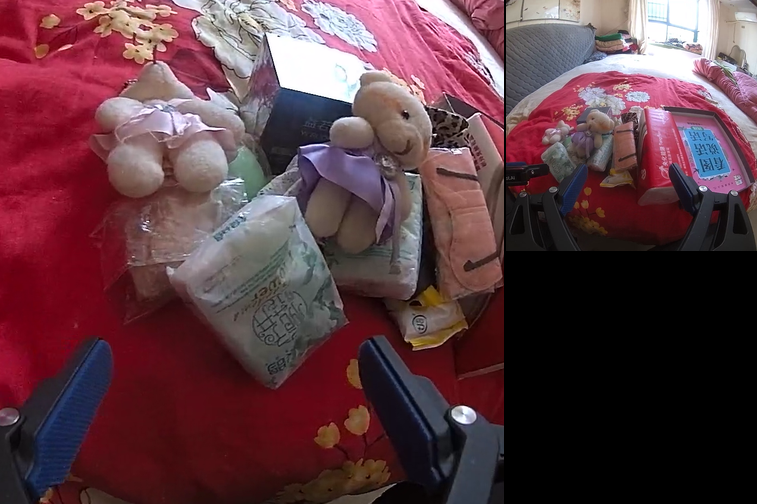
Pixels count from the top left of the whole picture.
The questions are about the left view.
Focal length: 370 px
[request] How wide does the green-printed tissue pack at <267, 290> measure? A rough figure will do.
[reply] Approximately 6 centimeters.
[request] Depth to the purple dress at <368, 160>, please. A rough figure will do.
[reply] Depth: 17 centimeters.
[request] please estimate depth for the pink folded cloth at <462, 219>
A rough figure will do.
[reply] The pink folded cloth at <462, 219> sits about 19 centimeters away.
